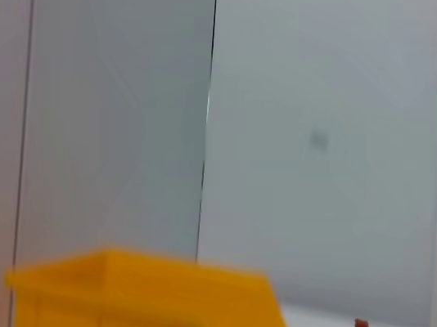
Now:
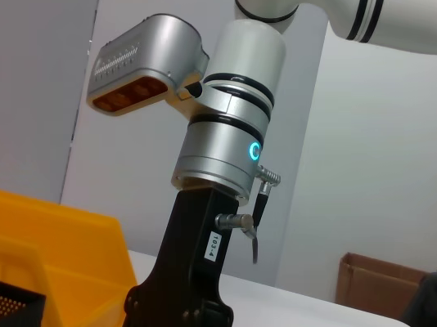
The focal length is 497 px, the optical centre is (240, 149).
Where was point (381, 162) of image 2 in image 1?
out of view
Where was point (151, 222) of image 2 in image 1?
[288, 272]
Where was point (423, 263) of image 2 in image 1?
out of view
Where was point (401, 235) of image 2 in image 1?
out of view
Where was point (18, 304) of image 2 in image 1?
out of view
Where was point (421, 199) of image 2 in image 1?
out of view
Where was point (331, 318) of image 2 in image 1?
out of view
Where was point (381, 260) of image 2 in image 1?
out of view
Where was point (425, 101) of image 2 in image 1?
out of view
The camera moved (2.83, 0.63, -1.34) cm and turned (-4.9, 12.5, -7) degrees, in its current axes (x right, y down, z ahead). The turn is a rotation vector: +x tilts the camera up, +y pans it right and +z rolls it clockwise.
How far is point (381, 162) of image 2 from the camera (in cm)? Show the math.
Match in image 1: out of view, so can't triangulate
Depth ~ 300.1 cm
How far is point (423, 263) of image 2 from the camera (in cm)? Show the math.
Match in image 1: out of view, so can't triangulate
Depth ~ 305.9 cm
